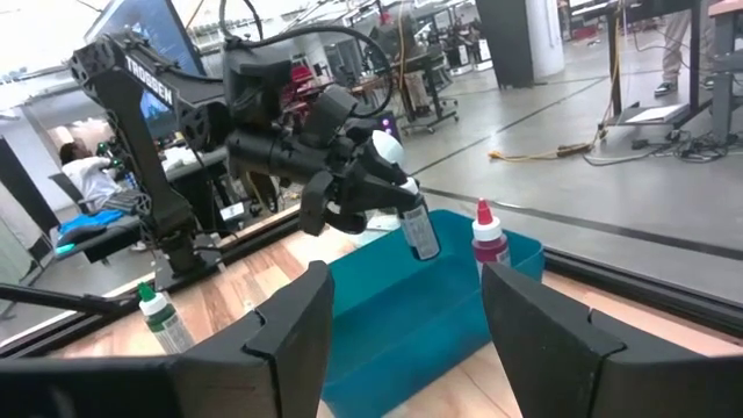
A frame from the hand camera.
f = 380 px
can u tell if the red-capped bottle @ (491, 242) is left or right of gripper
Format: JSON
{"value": "right"}
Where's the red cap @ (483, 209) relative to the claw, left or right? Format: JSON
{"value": "right"}
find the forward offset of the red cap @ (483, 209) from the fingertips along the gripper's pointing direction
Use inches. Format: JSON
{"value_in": 10.1}
